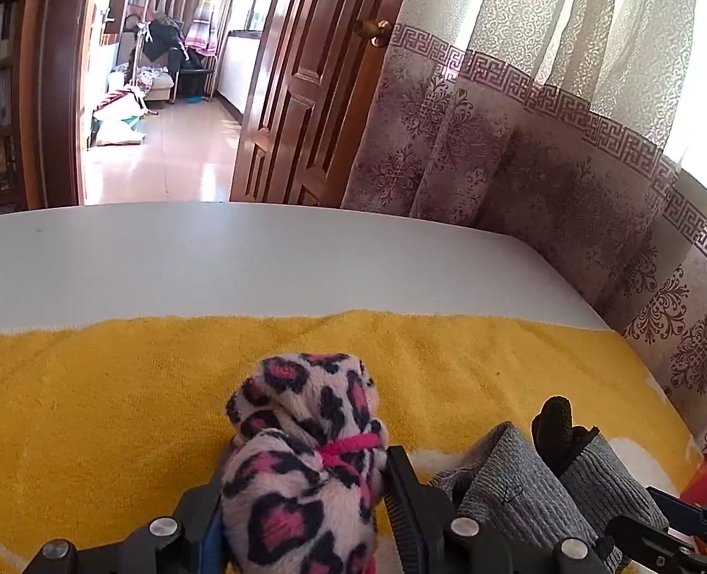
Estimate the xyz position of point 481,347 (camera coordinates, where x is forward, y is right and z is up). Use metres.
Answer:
(0.282, 0.101, -0.044)

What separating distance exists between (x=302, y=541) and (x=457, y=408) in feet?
0.560

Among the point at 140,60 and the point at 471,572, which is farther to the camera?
the point at 140,60

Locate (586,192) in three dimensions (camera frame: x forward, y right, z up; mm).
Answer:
(449, 328, 148)

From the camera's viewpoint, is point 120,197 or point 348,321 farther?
point 120,197

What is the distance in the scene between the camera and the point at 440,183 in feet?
1.836

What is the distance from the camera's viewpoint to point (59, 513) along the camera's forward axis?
0.096m

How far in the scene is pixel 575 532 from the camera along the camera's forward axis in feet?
0.330

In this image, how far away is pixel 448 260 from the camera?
0.402 m

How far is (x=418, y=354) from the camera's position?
0.250 metres

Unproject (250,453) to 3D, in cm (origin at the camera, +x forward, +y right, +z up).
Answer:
(8.3, -2.5, -4.0)

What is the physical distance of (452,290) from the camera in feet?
1.140

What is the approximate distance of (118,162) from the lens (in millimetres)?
2079

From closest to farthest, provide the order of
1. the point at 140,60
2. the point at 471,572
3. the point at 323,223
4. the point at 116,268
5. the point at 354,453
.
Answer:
the point at 471,572
the point at 354,453
the point at 116,268
the point at 323,223
the point at 140,60

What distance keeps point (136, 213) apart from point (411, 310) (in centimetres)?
26.6

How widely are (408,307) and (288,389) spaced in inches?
7.98

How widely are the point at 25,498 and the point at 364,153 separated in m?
0.720

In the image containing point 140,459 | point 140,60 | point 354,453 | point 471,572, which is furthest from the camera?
point 140,60

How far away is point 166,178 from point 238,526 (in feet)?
7.585

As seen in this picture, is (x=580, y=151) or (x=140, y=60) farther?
(x=140, y=60)

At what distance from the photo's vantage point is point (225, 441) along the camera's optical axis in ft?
0.503

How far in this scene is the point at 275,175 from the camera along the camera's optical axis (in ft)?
4.179

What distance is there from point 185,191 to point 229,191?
0.248m
